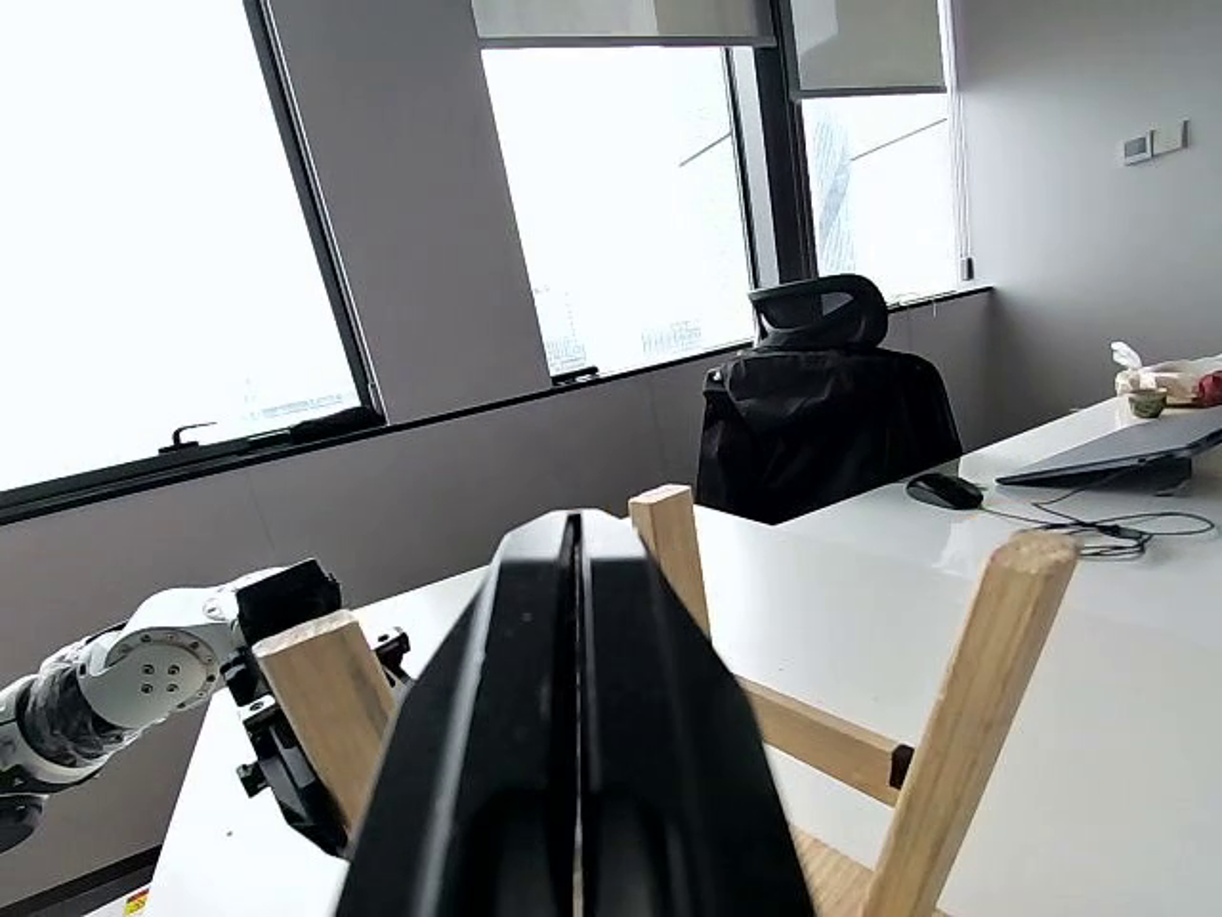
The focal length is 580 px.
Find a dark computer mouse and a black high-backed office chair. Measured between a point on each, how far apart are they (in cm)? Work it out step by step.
Dark computer mouse: at (946, 491), depth ≈ 81.3 cm
Black high-backed office chair: at (820, 413), depth ≈ 98.5 cm
Offset across the image ≈ 17.2 cm
Depth offset = 98.5 - 81.3 = 17.2 cm
Distance = √(offset across the image² + depth offset²) = √(17.2² + 17.2²) = 24.3 cm
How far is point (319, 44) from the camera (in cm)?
127.9
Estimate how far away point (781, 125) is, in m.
1.840
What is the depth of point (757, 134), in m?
1.845
